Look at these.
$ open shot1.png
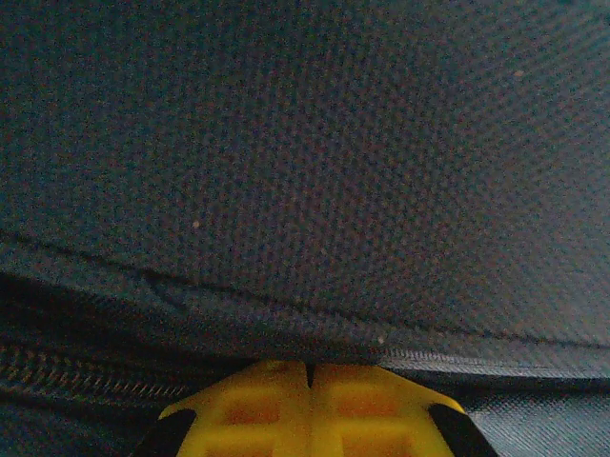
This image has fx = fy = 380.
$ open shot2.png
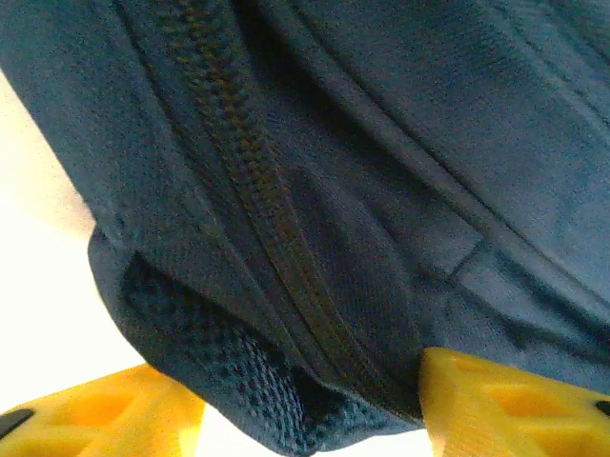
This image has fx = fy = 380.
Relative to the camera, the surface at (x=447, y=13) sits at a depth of 8.3 centimetres.
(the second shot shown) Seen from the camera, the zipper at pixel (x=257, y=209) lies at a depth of 7.3 centimetres.
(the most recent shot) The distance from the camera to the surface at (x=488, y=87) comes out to 8.9 centimetres.
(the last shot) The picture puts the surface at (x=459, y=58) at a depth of 8.6 centimetres.
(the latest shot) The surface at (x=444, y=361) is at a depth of 8.1 centimetres.
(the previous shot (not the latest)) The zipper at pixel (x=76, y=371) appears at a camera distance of 7.6 centimetres.
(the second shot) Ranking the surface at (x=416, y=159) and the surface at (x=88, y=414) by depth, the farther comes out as the surface at (x=416, y=159).
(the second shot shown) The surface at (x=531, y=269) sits 11.0 centimetres from the camera.
